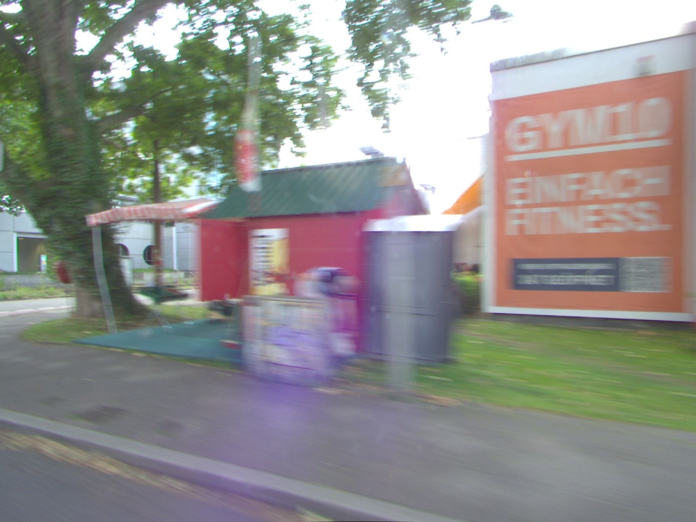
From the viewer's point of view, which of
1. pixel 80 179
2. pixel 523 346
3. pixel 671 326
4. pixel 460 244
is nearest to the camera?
pixel 460 244

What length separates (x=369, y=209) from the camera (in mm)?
6122

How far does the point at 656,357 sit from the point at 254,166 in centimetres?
733

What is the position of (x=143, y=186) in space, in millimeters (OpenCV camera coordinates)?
(-7531, -2653, 16043)

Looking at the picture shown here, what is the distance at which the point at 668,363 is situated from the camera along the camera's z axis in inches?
256

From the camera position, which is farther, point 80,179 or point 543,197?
point 543,197

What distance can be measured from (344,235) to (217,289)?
7.50 feet

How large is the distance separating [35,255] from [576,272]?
61.4 m

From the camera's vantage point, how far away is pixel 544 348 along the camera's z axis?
7.80 m

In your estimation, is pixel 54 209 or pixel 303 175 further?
pixel 54 209

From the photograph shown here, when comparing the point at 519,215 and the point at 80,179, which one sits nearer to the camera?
the point at 80,179

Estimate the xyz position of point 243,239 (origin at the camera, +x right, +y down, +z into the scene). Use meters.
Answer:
(-1.79, -0.34, 7.36)

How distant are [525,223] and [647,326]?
3578mm

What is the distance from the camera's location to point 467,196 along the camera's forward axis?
21.4m

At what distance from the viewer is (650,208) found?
31.8 feet

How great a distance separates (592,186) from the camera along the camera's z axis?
10237mm

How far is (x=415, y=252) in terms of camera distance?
6049mm

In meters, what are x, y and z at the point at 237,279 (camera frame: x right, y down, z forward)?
(-1.86, 0.30, 7.27)

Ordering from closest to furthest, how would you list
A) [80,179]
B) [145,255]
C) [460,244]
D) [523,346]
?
[460,244]
[523,346]
[80,179]
[145,255]

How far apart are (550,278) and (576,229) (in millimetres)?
1301

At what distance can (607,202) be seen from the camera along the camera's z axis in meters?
10.1

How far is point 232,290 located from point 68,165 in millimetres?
4345

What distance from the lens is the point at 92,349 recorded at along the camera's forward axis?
273 inches
